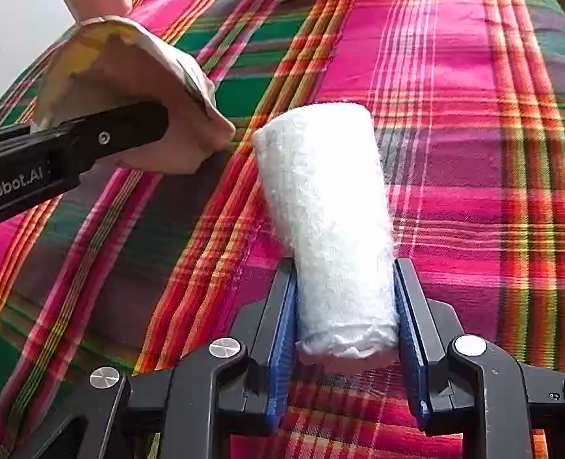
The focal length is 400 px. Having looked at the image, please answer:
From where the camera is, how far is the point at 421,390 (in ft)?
0.23

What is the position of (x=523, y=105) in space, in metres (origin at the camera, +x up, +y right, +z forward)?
(0.056, 0.112, 0.156)

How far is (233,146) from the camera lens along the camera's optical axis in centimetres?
20.0

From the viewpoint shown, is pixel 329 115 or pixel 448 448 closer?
pixel 448 448

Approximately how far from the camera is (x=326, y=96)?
0.20 meters

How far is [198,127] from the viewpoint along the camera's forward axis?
17.9 cm

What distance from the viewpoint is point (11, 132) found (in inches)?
6.31

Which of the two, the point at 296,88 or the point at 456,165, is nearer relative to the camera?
the point at 456,165

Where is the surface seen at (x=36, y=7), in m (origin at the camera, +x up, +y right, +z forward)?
(0.679, -0.854, 0.993)

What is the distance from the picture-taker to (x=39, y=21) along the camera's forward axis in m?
1.02

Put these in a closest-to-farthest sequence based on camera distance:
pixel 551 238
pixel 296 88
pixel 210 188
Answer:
1. pixel 551 238
2. pixel 210 188
3. pixel 296 88

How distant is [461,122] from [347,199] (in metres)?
0.08

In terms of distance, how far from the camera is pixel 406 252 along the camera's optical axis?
0.452ft

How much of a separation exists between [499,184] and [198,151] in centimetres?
13.7

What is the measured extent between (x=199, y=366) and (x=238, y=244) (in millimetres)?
91

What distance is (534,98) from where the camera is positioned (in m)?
0.16

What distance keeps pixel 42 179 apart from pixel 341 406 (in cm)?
11.2

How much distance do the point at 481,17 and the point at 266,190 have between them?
0.609ft

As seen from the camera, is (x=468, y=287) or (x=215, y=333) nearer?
(x=468, y=287)

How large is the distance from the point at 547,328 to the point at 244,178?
14.1cm

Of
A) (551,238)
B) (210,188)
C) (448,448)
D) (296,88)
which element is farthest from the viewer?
(296,88)

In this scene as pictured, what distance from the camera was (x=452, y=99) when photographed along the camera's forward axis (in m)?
0.17

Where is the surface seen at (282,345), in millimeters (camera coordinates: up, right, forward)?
(-25, 0, 86)
